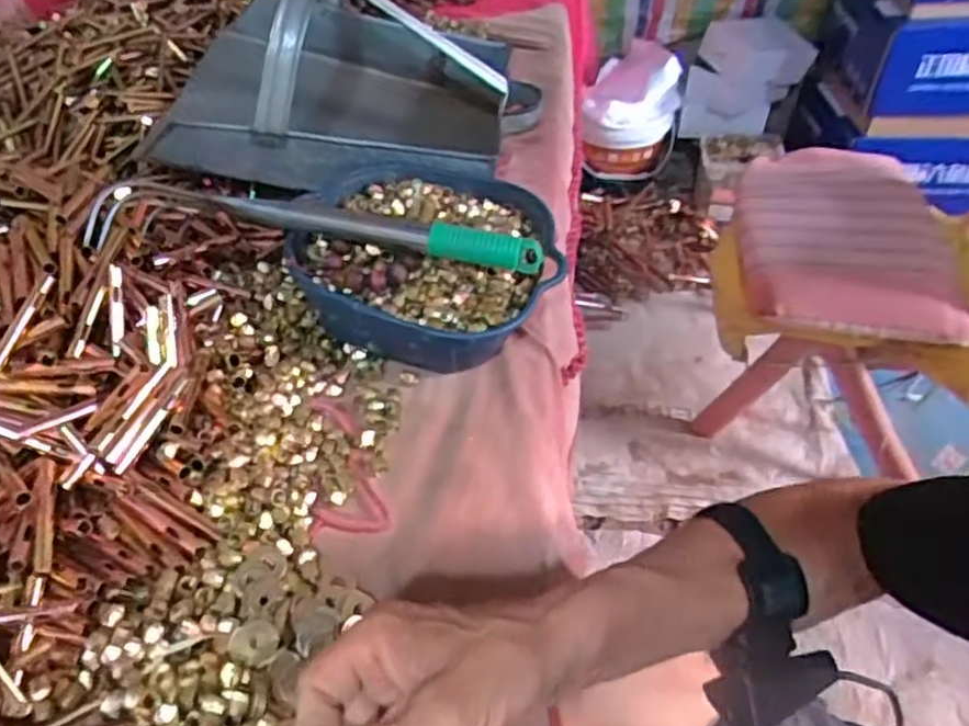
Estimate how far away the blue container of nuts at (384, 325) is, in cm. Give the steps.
Opposite edges: (288, 267), (568, 267)
Actual size ~ 25.2 cm
Size in the image = 568 - 288 = 280 px
Focal length ~ 750 px
Depth = focal length * actual size / size in the image = 750 * 25.2 / 280 = 67.5 cm
